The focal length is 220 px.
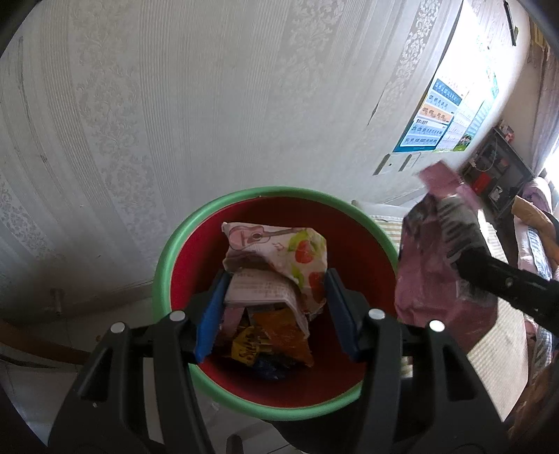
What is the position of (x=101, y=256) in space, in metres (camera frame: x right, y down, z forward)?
(-0.393, 0.082, 0.354)

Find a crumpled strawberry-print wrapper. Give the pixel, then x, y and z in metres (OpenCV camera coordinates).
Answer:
[280, 251], at (0.001, 0.017, 0.113)

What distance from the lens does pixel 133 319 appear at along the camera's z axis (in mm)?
513

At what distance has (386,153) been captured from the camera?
574mm

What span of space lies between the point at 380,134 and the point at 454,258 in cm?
49.0

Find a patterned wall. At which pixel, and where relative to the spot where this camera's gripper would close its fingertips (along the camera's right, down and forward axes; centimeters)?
[210,105], offset (-9.1, -18.9, 12.1)

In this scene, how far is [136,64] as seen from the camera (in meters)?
0.154

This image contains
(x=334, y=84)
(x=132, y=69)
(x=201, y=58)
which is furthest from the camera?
(x=334, y=84)

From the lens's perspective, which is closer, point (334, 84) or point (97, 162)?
point (97, 162)

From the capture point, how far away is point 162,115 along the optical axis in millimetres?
228

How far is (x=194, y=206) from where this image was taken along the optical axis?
15.47 inches

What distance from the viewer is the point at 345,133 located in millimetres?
424

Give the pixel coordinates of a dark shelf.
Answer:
(496, 168)

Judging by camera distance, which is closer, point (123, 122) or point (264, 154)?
point (123, 122)

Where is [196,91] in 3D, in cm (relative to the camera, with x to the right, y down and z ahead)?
(-10.4, -16.3, 22.5)

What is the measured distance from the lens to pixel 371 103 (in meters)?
0.380

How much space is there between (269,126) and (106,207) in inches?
12.36

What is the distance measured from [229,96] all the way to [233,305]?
0.863 ft

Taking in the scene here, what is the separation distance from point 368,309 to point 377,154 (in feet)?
1.913

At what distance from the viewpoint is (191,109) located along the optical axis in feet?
0.798
